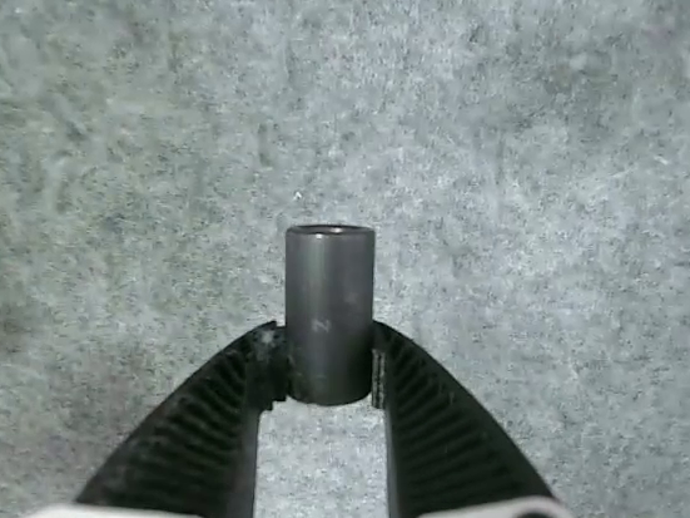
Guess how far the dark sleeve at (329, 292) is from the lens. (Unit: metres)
0.118
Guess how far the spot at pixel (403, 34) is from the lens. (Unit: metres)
0.165
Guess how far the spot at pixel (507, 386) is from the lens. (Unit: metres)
0.222
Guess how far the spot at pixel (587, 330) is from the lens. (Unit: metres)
0.208
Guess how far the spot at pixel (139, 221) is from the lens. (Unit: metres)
0.197
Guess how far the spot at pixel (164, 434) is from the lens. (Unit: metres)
0.094
